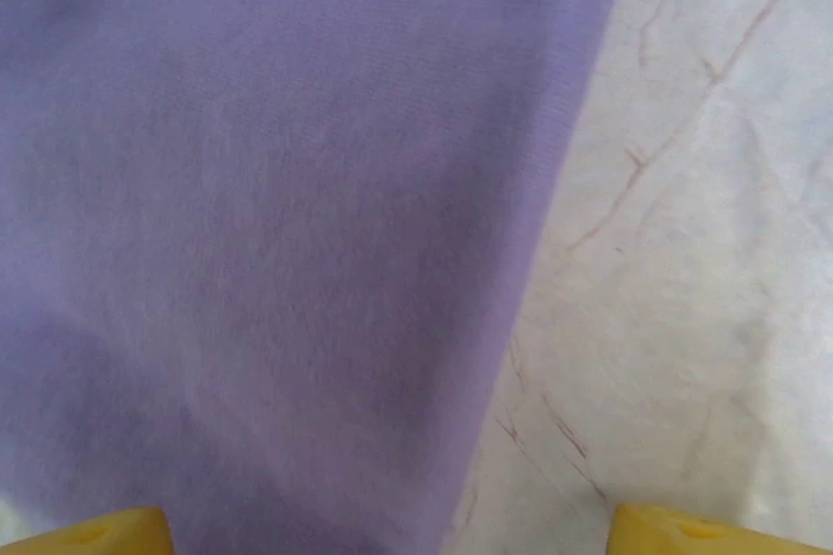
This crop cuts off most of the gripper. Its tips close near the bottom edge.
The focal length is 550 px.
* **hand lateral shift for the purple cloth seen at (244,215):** left: 1.1 inches
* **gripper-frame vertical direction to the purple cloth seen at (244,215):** up
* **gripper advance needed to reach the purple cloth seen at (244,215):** 1.4 inches
